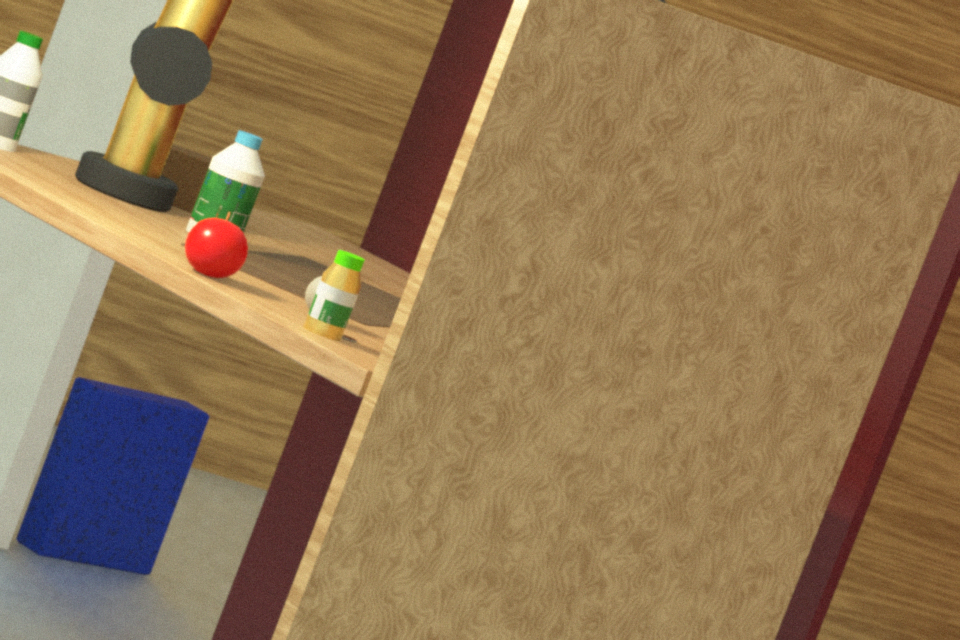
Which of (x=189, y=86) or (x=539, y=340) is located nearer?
(x=539, y=340)

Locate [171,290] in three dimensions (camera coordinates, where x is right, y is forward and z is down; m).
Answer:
(-0.337, 4.479, -0.032)

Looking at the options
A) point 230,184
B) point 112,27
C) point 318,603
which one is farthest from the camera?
point 112,27

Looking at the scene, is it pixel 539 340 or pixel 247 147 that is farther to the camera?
pixel 247 147

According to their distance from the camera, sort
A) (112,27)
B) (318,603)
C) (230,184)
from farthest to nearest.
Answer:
(112,27), (230,184), (318,603)

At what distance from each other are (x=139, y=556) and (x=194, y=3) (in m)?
1.892

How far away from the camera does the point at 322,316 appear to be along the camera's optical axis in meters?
4.365

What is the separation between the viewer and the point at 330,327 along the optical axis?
4366 mm

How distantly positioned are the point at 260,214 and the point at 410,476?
1068mm

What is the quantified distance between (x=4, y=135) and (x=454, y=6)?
2.516ft

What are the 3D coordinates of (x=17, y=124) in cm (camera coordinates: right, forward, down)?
(-55.5, 492.7, -23.5)

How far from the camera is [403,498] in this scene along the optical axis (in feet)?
14.044

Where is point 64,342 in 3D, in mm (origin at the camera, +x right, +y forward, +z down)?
(-641, 6331, 35)

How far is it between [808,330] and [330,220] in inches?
124.58

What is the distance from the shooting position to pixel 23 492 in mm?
6377

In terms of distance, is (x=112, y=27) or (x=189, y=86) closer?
(x=189, y=86)

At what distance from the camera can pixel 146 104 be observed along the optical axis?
4.878 m

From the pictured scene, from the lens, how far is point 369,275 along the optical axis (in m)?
5.072

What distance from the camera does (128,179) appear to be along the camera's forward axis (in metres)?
4.862

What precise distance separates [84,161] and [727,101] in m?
0.889

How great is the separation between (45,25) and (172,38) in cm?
262.4

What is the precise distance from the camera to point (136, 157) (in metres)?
4.885

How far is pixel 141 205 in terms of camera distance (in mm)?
4874
